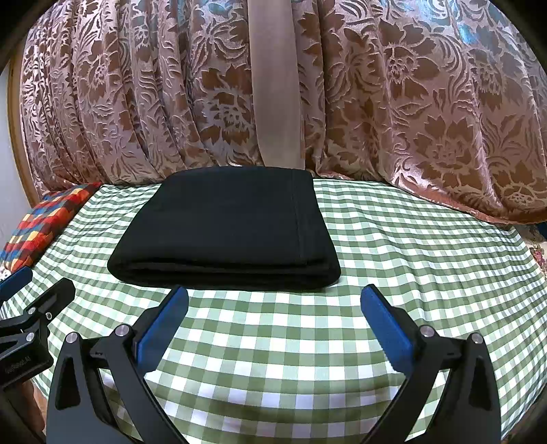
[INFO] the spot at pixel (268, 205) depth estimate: 0.277 m
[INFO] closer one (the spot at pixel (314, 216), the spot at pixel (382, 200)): the spot at pixel (314, 216)
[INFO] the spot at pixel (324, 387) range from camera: 0.142 m
